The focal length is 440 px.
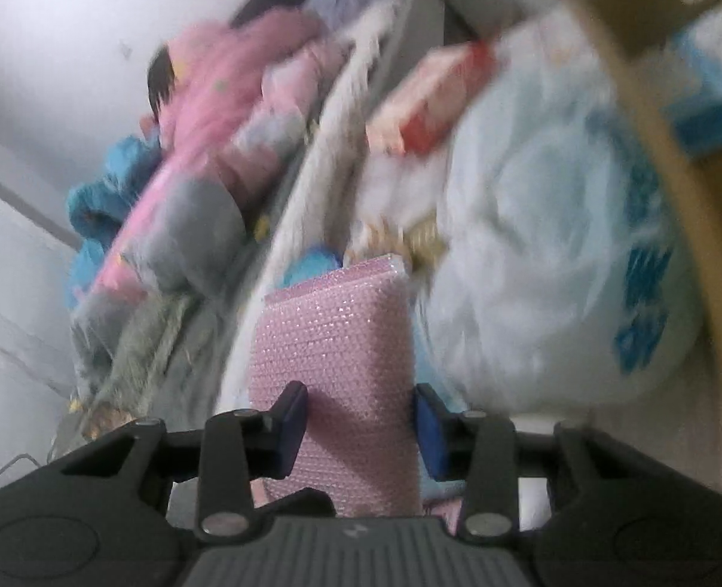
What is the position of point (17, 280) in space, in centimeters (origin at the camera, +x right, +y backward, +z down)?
(-245.5, -249.1, -8.9)

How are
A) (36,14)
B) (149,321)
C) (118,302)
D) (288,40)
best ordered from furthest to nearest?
1. (36,14)
2. (288,40)
3. (118,302)
4. (149,321)

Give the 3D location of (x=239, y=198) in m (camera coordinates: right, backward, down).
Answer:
(-0.230, -0.811, -0.181)

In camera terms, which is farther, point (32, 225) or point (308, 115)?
point (32, 225)

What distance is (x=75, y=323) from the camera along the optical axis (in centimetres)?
98.2

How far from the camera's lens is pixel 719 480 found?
0.450 feet

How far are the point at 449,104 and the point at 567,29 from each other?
18.0cm

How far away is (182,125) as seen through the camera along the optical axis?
154.4cm

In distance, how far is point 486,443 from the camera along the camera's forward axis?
0.267 feet

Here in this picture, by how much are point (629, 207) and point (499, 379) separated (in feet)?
0.34

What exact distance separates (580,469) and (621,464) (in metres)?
0.01

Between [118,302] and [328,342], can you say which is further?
[118,302]

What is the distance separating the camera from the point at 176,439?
0.268ft

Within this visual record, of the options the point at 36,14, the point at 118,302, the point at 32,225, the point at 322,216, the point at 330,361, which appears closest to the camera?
the point at 330,361

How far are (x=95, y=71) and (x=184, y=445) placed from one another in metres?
3.29

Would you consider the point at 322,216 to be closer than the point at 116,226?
Yes

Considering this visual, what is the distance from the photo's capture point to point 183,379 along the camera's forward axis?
659 millimetres

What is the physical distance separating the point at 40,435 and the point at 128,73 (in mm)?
2439

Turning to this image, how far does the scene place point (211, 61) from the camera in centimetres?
147.1

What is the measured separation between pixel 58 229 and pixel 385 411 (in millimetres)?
3892

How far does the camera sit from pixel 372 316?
132mm

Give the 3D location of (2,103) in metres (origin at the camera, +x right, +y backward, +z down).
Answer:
(-3.079, -2.619, -1.631)

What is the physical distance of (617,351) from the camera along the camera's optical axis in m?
0.16
